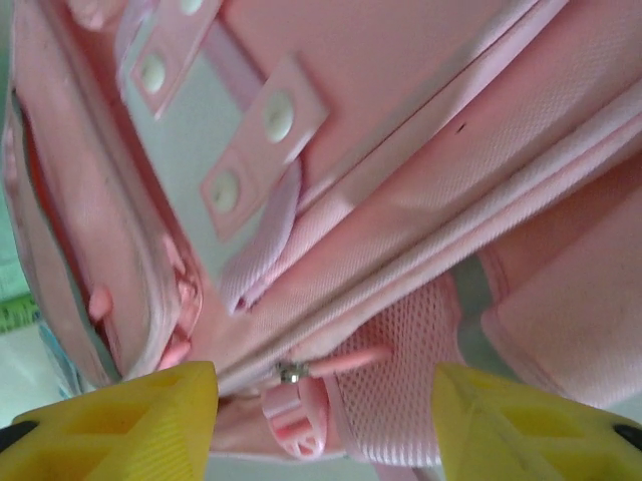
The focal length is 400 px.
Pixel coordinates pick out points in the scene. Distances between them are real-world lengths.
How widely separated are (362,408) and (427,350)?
4.1 cm

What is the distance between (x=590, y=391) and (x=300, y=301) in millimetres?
79

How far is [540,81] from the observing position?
0.08 m

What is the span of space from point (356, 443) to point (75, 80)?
19.7 centimetres

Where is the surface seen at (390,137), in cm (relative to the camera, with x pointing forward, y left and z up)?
(9.2, -1.7, 2.4)

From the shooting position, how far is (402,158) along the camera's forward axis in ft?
0.31

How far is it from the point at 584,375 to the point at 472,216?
4.2 cm

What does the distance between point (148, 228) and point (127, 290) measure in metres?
0.04

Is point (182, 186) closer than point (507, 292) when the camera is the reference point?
No

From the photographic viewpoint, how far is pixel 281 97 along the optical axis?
10.8 centimetres

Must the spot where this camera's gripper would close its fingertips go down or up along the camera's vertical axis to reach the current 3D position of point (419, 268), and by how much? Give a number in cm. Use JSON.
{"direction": "up", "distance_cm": 2.6}

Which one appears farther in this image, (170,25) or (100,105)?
(100,105)

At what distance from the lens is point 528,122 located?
8.1 cm

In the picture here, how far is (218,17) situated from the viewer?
0.405 feet

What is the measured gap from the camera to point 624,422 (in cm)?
6.5

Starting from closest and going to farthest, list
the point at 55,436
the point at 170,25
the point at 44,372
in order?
the point at 55,436 < the point at 170,25 < the point at 44,372

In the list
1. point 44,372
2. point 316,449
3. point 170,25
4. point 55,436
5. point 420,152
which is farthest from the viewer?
point 44,372

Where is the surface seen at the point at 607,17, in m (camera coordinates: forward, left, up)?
(0.070, -0.052, 0.040)

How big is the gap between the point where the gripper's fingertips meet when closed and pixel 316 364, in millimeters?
48

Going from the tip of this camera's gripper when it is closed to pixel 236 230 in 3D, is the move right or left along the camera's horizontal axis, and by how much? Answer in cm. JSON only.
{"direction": "left", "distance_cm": 2.8}

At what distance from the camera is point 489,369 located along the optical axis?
0.10 m

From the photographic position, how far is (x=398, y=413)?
134 mm

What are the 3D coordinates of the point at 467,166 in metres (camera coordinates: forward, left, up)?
(0.089, -0.034, 0.017)

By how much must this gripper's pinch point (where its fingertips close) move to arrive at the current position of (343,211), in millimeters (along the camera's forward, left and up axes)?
(12, -5, 41)

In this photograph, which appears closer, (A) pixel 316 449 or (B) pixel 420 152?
(B) pixel 420 152

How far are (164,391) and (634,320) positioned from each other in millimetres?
95

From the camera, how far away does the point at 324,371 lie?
141mm
